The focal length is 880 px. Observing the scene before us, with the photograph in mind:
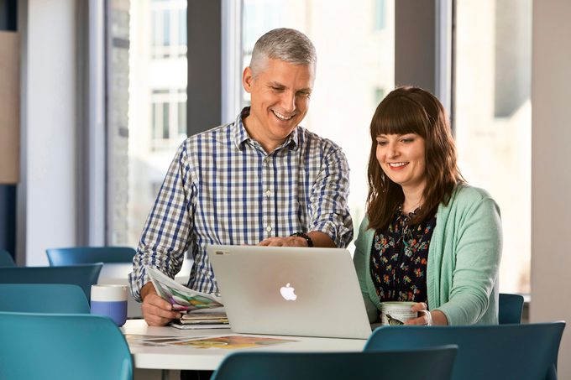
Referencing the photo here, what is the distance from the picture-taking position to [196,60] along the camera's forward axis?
5.77 m

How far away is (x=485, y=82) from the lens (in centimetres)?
477

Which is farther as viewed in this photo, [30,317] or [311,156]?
[311,156]

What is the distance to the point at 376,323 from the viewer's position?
2545 millimetres

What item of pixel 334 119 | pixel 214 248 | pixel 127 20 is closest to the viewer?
pixel 214 248

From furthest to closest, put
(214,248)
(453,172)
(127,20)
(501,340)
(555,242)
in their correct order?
(127,20) → (555,242) → (453,172) → (214,248) → (501,340)

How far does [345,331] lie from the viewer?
85.1 inches

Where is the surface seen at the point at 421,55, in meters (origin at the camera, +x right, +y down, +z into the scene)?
(0.77, -0.75, 4.93)

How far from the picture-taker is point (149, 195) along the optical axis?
6215 mm

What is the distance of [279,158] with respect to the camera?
2.84 m

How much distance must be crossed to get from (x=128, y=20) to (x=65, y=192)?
1.34 m

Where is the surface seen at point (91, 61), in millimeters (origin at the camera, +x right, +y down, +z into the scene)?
(-1438, -951, 6488)

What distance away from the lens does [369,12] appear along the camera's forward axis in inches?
205

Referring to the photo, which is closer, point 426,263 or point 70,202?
point 426,263

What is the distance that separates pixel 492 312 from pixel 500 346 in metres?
0.71

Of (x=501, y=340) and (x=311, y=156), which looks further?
(x=311, y=156)

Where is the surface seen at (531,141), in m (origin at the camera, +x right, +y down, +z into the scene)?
(1.18, -0.23, 4.21)

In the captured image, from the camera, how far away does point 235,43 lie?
5.78 metres

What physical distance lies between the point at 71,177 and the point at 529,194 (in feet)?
11.2

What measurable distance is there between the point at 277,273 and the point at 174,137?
4.02 m

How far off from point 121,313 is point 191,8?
12.0ft

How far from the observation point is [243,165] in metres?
2.84

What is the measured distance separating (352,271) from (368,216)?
757mm
